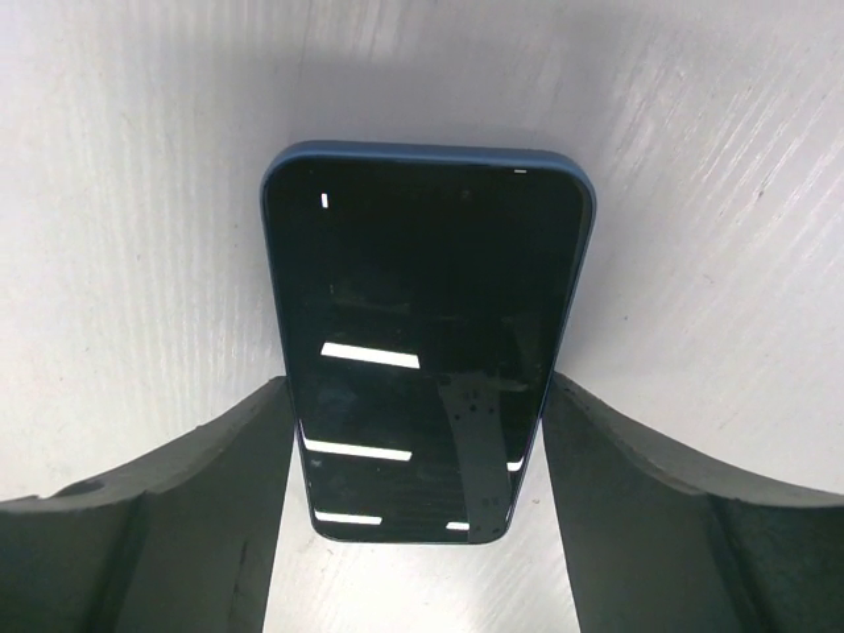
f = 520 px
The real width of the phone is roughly 70 mm.
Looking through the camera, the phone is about 117 mm away.
